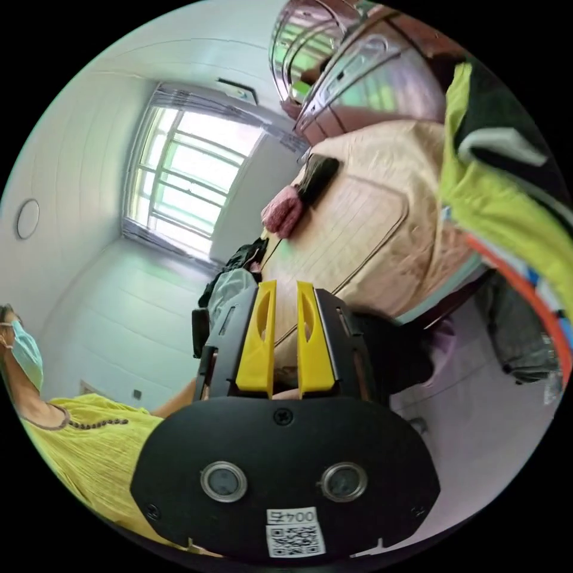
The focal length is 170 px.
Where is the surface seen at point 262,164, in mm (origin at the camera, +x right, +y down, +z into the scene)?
(-310, -1745, 1936)

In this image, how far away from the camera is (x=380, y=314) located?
1.049 ft

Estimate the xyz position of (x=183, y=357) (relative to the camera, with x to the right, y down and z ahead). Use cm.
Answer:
(-144.7, 97.2, 201.5)

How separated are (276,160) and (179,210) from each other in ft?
6.089

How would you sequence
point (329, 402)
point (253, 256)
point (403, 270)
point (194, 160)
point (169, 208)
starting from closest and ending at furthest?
point (329, 402) < point (403, 270) < point (253, 256) < point (194, 160) < point (169, 208)

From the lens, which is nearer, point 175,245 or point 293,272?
point 293,272

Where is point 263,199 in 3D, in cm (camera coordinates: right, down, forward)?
(-31.6, -135.4, 229.2)

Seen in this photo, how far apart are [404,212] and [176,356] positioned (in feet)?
8.814

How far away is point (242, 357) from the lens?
0.070 metres

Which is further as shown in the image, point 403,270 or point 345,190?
point 345,190

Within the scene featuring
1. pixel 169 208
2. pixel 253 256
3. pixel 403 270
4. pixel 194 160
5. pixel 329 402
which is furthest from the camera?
pixel 169 208

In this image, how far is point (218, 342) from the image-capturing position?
7.6cm

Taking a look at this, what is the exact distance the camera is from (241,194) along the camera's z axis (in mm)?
2234

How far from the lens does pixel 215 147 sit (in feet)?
5.703

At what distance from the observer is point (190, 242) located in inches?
113.72

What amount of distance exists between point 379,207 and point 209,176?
8.833 ft

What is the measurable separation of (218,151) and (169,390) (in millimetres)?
3346

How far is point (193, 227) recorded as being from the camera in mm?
2649

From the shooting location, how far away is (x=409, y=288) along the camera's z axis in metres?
0.267

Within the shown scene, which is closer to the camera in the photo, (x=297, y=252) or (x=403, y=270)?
(x=403, y=270)

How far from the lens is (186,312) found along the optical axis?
245.3 cm

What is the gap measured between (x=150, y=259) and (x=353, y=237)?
11.312 feet

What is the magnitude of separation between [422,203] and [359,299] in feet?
0.733
